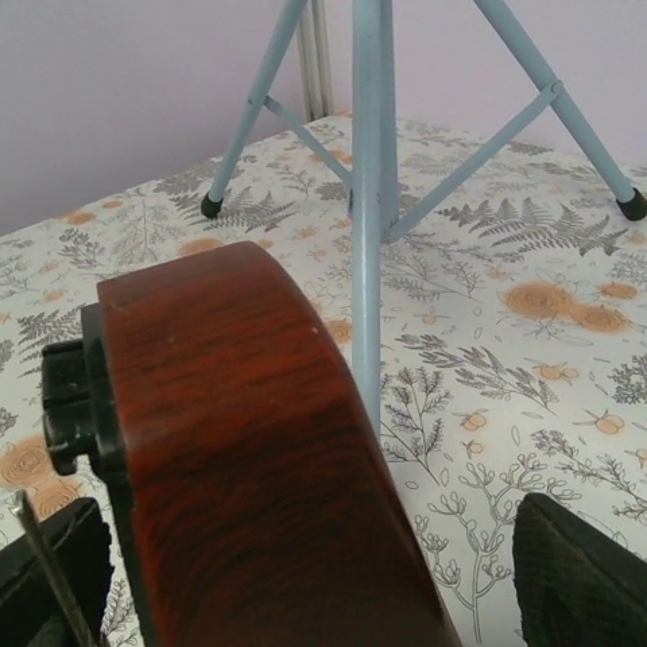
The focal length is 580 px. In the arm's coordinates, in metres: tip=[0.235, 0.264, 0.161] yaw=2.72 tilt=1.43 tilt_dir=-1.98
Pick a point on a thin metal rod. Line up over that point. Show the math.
Thin metal rod: at (546, 97)
Where the gripper would land: below the image
Error right in the image ≈ 0.152 m
Error up in the image ≈ 0.351 m
Image right, in the arm's axes = (cos(yaw), sin(yaw)) = (cos(2.72), sin(2.72)) = (-0.912, 0.409)
Image up, in the arm's axes = (-sin(yaw), cos(yaw)) = (-0.409, -0.912)
Move = error right * image right + error up * image up = 0.152 * (-0.912, 0.409) + 0.351 * (-0.409, -0.912) = (-0.282, -0.258) m
Target = tip + move = (0.235, 0.264) + (-0.282, -0.258) = (-0.047, 0.006) m
Distance to move = sqrt((-0.282)^2 + (-0.258)^2) = 0.382 m
Already lined up (within 0.02 m)? 0.382 >= 0.02, so no
